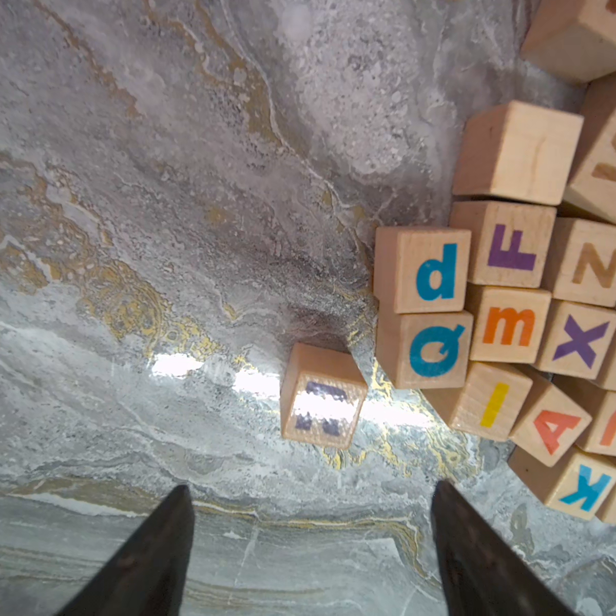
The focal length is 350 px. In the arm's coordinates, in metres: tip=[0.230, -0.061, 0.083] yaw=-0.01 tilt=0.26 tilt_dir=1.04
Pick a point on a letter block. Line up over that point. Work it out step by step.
Letter block: pixel (521, 137)
Where the gripper would land: (299, 411)
Gap right in the picture ≈ 0.079 m
Gap up in the picture ≈ 0.095 m
Picture right, in the arm's axes = (cos(yaw), sin(yaw)) = (cos(-0.01), sin(-0.01)) = (1.000, -0.010)
Picture up, in the arm's axes = (-sin(yaw), cos(yaw)) = (0.010, 1.000)
Move = gap right × picture right + gap up × picture up = 0.079 × (1.000, -0.010) + 0.095 × (0.010, 1.000) = (0.080, 0.094) m
Goal = tip + move = (0.230, -0.061) + (0.080, 0.094) = (0.310, 0.033) m
Distance to move = √(0.080² + 0.094²) = 0.123 m
Lined up before moving (within 0.02 m)? 0.123 ≥ 0.02, so no
